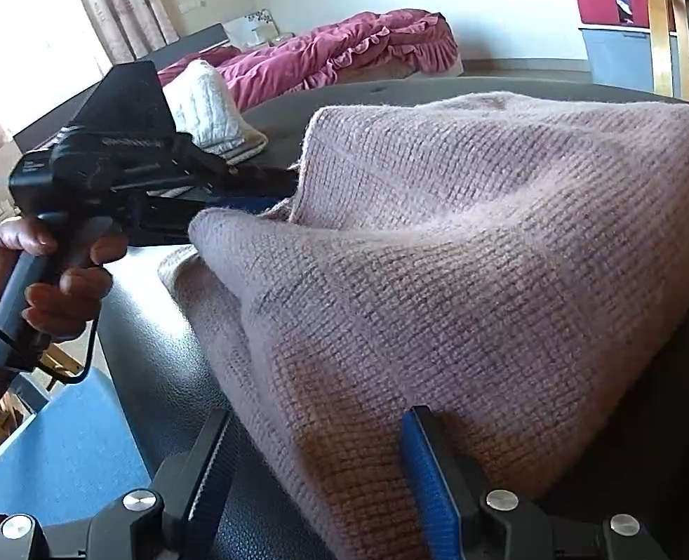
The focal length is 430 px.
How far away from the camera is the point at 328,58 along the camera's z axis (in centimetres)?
137.9

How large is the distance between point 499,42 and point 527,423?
9.332ft

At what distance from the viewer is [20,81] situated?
82.92 inches

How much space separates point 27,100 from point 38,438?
2737mm

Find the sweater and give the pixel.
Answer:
(464, 274)

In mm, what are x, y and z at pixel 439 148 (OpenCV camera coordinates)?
(37, -50, 158)

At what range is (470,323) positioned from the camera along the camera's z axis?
0.116 meters

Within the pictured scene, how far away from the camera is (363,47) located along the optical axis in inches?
57.58

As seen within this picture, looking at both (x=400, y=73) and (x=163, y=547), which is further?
(x=400, y=73)

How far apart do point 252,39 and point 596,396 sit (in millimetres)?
3814

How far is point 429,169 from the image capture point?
159 mm

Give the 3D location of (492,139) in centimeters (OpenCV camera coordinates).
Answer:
(5.5, -5.2, 14.6)

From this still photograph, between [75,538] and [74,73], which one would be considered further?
[74,73]

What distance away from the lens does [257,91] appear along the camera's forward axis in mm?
1214

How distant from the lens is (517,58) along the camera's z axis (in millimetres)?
2304

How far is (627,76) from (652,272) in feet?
7.324

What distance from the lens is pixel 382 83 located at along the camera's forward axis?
0.611m

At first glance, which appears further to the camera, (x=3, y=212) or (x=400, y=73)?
(x=3, y=212)
